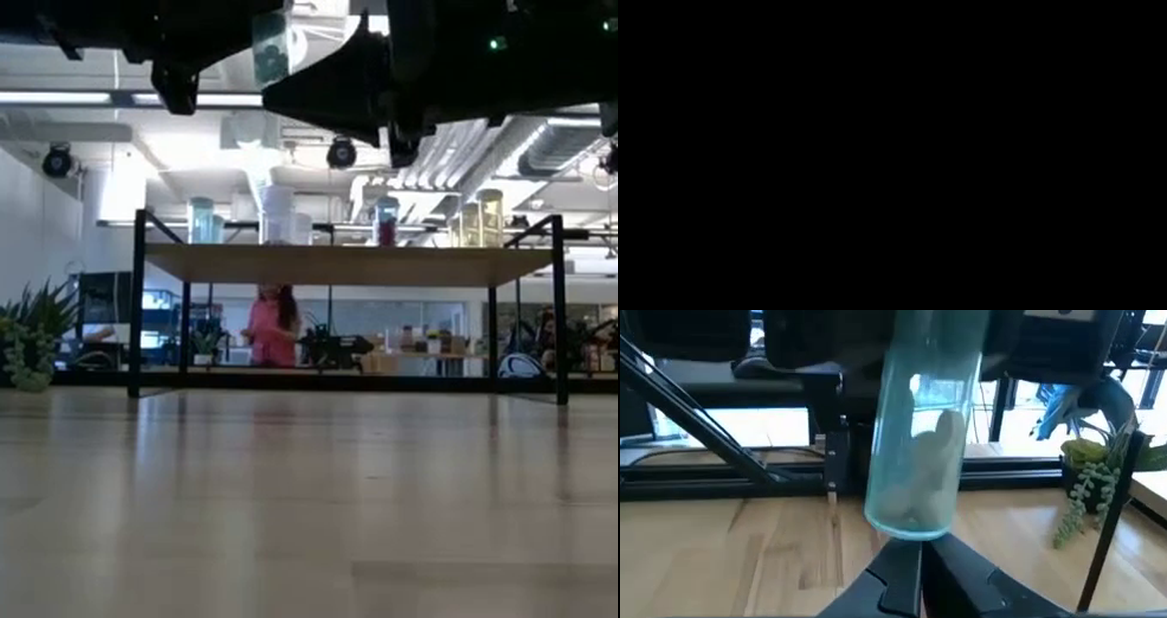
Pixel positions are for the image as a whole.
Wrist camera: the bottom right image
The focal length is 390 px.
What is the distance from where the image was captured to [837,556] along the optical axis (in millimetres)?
406

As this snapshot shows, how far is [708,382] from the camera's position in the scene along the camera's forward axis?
804mm

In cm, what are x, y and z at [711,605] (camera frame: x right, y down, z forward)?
(-16.2, 12.6, 33.5)

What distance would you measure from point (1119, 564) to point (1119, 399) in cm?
273.8

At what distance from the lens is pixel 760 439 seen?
0.707m

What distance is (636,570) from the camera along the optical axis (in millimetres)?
369

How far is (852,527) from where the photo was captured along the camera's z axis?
0.458m

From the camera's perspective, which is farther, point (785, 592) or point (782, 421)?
point (782, 421)

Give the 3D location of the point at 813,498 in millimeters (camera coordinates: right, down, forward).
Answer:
(-108, 47, 516)

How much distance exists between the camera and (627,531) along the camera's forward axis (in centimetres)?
42.6

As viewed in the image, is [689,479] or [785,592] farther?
[689,479]

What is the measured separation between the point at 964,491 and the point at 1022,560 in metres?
0.157

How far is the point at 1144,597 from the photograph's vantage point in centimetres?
37.1

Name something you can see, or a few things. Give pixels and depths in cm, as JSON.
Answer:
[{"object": "teal bottle", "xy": [922, 424], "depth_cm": 9.1}]

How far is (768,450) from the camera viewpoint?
0.652 meters

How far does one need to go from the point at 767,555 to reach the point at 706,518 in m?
0.114

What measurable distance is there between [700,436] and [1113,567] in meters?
0.495

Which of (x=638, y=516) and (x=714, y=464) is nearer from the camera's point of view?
(x=638, y=516)
